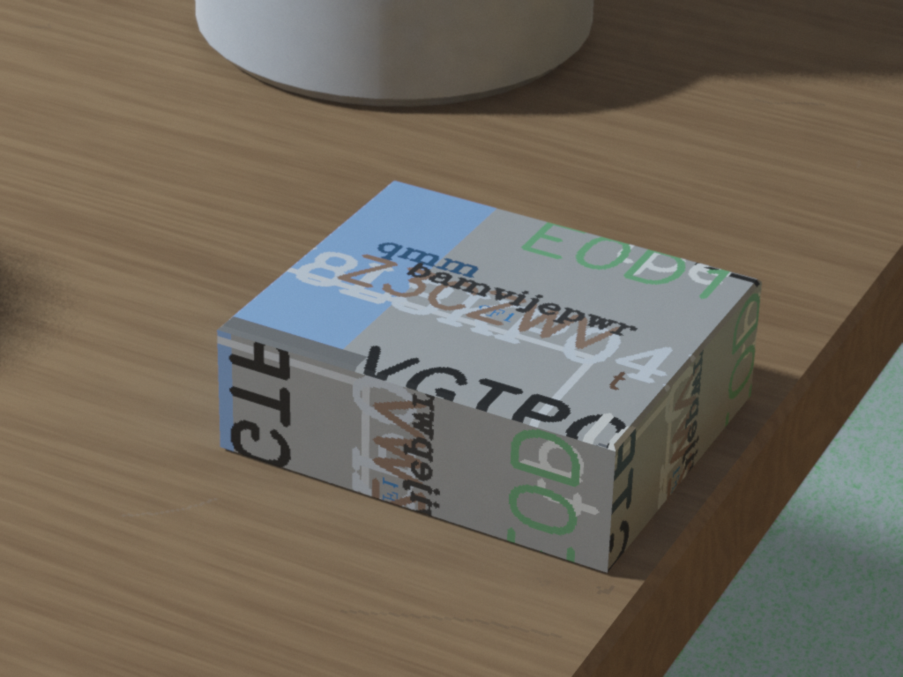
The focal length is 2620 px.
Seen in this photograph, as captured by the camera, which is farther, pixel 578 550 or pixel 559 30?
pixel 559 30

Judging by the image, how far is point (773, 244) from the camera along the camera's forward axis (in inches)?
23.48

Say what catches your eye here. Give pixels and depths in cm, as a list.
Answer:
- box (490, 370): 49.3 cm

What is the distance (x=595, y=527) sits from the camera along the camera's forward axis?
1.584 feet

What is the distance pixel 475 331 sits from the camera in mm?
505

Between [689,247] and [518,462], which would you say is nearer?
[518,462]

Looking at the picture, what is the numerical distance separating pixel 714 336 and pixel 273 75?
0.19m

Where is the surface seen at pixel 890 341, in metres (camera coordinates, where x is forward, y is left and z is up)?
(0.603, -0.101, -0.001)

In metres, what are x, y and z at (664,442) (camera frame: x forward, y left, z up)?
(0.497, -0.040, -0.020)

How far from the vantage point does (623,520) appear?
0.49 meters

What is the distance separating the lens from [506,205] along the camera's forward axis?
60.9 centimetres

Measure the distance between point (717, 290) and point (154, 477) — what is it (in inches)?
4.61

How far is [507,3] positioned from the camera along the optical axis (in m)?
0.64

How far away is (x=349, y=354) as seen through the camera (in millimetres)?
497

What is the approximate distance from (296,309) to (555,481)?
65 millimetres

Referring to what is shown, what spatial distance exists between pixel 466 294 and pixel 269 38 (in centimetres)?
15.5

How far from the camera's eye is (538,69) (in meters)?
0.66

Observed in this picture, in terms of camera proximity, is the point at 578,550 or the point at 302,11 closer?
the point at 578,550
